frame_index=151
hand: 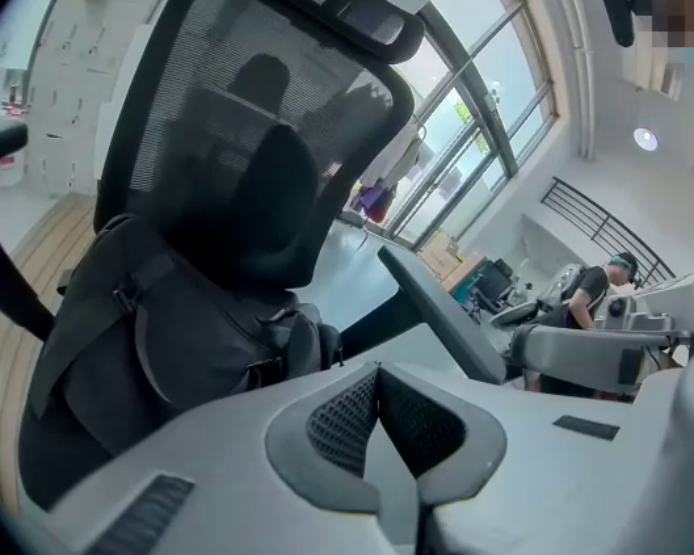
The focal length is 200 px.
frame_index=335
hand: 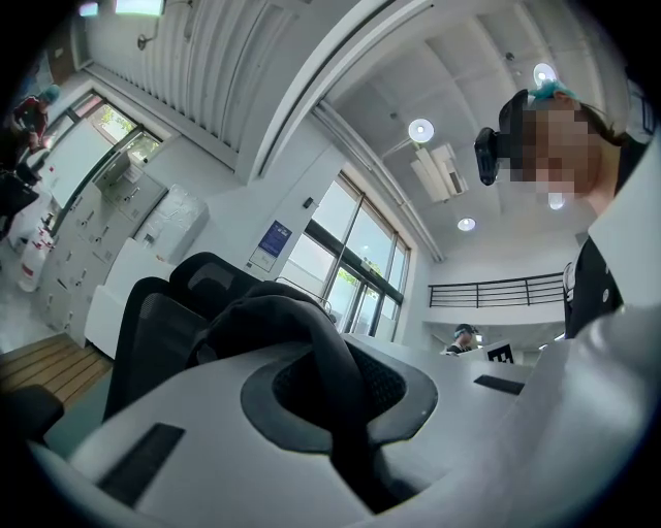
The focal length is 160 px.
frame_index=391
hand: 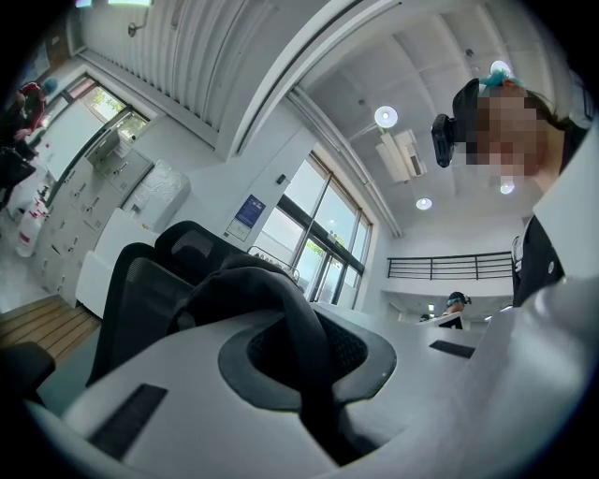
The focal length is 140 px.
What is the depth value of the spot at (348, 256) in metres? about 3.89 meters
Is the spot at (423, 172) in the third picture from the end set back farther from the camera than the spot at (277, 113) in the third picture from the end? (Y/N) Y
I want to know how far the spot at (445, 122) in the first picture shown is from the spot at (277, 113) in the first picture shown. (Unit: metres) about 2.89 meters
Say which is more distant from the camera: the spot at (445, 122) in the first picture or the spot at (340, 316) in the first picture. the spot at (445, 122) in the first picture
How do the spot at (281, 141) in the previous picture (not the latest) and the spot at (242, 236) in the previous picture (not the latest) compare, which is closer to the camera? the spot at (281, 141) in the previous picture (not the latest)
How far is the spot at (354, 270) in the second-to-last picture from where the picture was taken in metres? about 3.32 meters
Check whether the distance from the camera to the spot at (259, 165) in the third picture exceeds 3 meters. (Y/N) N
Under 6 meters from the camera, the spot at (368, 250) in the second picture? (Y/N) Y
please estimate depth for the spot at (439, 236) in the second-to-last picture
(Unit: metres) about 5.01 meters
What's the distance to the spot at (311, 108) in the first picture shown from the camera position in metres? about 0.29 meters
